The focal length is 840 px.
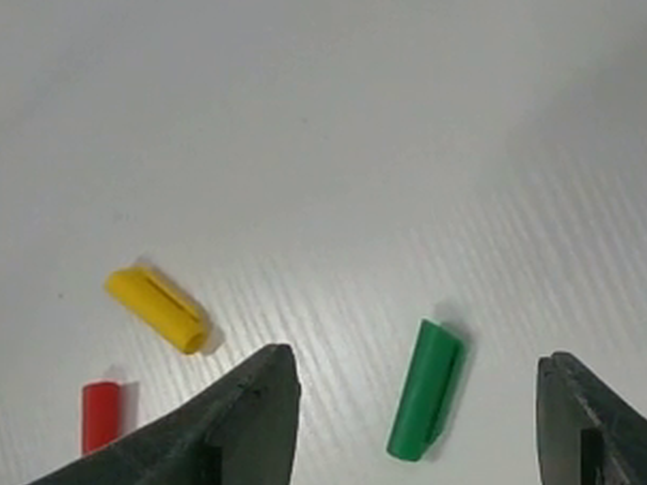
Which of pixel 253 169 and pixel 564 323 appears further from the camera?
pixel 253 169

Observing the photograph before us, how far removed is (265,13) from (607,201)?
141mm

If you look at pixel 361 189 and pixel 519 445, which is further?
pixel 361 189

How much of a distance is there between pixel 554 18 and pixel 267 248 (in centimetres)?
12.0

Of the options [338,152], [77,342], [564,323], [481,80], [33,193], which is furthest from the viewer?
[33,193]

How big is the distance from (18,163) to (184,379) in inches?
4.68

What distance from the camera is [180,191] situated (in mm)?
312

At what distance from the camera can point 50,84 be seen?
35.1cm

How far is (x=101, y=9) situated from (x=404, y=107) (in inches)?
5.48

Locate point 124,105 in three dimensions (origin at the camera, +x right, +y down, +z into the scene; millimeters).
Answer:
(-73, -51, 331)

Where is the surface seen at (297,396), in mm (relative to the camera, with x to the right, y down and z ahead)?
(-4, 26, 145)

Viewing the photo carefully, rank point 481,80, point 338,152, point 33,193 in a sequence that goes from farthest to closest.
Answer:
1. point 33,193
2. point 338,152
3. point 481,80

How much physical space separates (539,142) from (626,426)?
0.530 ft

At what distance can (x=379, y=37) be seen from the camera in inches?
11.15

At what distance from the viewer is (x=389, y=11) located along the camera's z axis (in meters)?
0.282

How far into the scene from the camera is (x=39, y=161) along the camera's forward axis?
347 millimetres

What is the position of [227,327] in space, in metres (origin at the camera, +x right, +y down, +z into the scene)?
(-0.032, 0.029, 0.294)

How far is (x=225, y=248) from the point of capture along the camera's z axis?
0.982ft

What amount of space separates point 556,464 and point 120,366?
215mm

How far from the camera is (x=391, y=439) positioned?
25.0 cm

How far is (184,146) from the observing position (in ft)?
1.032

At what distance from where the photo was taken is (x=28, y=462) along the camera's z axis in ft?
1.070

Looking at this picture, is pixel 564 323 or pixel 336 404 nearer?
pixel 564 323
